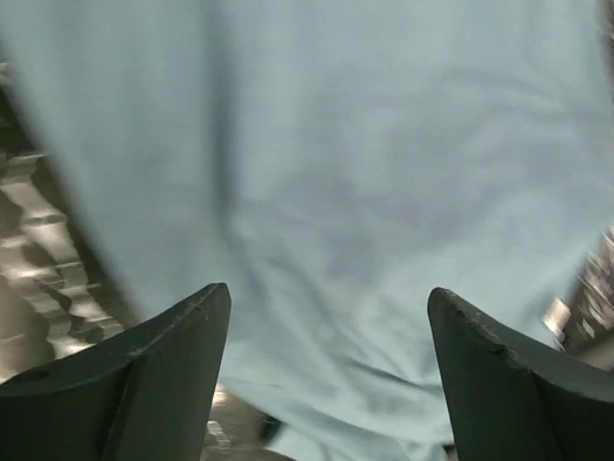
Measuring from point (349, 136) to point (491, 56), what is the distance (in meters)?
0.145

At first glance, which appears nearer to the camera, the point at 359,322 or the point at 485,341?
the point at 485,341

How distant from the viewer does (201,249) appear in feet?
0.844

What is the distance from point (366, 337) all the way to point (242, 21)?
213 millimetres

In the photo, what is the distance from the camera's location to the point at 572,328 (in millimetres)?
425

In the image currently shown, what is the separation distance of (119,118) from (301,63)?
0.352ft

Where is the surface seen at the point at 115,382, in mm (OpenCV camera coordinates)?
(-32, 25, 76)

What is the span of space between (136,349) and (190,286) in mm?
167

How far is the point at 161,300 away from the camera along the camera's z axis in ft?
0.821

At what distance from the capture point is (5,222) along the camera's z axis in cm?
21.6

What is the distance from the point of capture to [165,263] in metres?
0.249

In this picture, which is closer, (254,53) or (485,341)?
(485,341)

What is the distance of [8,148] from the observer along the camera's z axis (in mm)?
214

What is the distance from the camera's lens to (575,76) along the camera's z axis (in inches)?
15.36

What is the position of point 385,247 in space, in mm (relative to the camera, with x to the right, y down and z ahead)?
(54, 12, 312)

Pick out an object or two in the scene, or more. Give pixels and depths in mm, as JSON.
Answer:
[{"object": "blue-grey cloth", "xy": [333, 133], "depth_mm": 287}]

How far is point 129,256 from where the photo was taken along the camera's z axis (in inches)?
9.48

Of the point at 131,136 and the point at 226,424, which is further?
the point at 226,424
